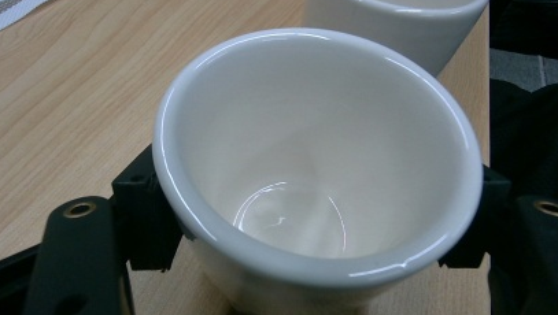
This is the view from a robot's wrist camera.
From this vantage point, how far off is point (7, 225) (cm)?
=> 11.1 cm.
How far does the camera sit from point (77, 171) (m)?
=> 0.126 m.
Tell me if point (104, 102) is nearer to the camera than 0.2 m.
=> Yes.
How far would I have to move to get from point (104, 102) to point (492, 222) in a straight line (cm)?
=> 16.8 cm.
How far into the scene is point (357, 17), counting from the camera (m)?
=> 0.093 m.
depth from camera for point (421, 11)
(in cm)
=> 8.8 cm.
